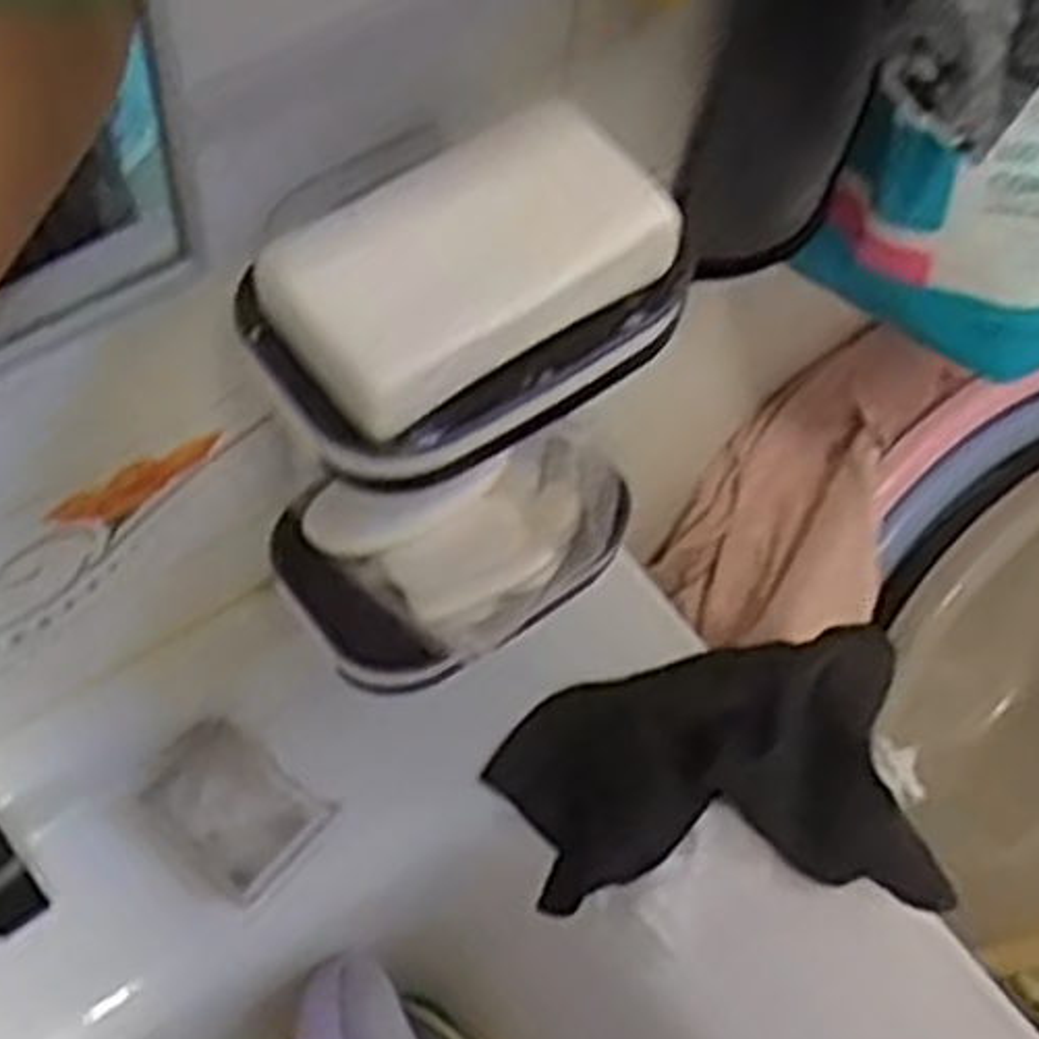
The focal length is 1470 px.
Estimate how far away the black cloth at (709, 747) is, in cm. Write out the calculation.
Endpoints: (482, 774), (953, 905)
Real size: about 19.7 cm
Apparent size = sqrt((953 - 482)^2 + (905 - 774)^2) = 489 px
Distance from the camera = focal length * real size / apparent size = 1470 * 19.7 / 489 = 59.2 cm
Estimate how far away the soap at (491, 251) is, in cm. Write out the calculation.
Endpoints: (299, 361), (635, 160)
Real size: about 11.1 cm
Apparent size = sqrt((635 - 299)^2 + (361 - 160)^2) = 392 px
Distance from the camera = focal length * real size / apparent size = 1470 * 11.1 / 392 = 41.6 cm
